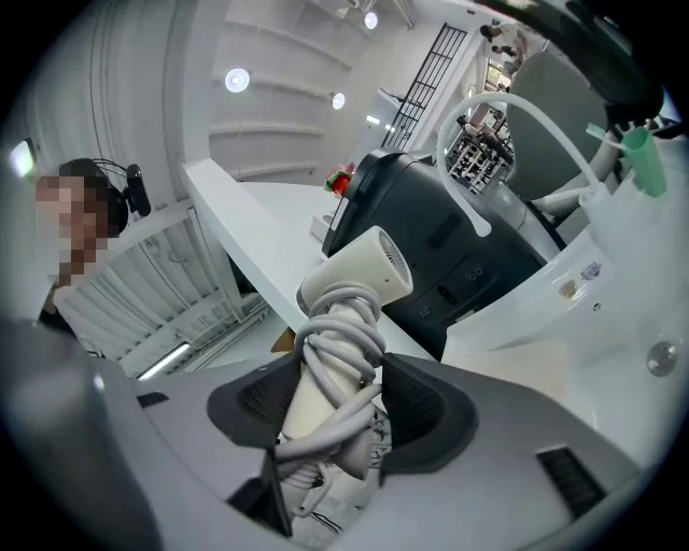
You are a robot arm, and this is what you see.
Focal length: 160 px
1. Give the depth of point x=303, y=232 relative to the camera. Answer in m. A rough figure will do.
2.17 m.
2. Give the depth of point x=276, y=266 relative to the camera. Answer in m. A rough figure will do.
0.60 m.
3. Give the depth of point x=343, y=224 relative to the camera. Answer in m. A rough figure will do.
0.58 m.
4. Give the depth of point x=332, y=192 relative to the camera. Answer in m. A rough figure will do.
0.58 m.
